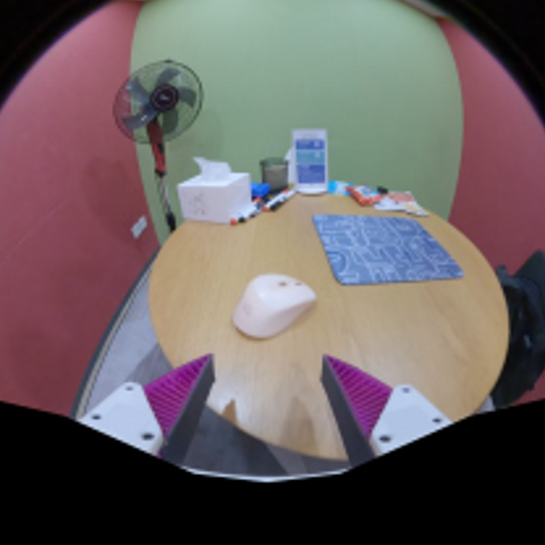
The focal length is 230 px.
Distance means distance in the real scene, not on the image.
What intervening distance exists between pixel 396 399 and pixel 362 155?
1524 millimetres

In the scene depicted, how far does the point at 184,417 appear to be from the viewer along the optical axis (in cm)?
8.6

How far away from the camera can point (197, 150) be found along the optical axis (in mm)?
1277

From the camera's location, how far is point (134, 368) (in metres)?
0.941

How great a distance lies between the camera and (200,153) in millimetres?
1289

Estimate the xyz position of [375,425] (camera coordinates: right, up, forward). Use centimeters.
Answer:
(4.3, -6.2, 7.0)

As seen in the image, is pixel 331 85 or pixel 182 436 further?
pixel 331 85

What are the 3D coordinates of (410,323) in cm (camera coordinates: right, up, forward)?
(19.2, -7.0, 27.2)

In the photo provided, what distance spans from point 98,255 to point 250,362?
1.231 meters

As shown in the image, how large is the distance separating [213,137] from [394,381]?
4.897 ft

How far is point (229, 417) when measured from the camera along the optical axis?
189mm

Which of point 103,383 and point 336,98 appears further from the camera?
point 336,98

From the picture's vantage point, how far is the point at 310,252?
0.411 meters

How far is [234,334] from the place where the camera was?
0.901 feet

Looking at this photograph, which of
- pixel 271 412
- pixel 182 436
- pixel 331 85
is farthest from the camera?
pixel 331 85

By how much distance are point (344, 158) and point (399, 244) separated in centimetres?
111.0

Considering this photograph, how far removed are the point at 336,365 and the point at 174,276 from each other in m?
0.315

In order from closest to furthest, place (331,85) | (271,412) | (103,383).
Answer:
(271,412)
(103,383)
(331,85)

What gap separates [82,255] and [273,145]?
126.9cm

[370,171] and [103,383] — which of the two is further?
[370,171]

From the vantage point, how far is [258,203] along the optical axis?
574mm

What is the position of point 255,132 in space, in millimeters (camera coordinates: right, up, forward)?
(-99, 857, 1211)

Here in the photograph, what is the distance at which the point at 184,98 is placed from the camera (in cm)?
77.9
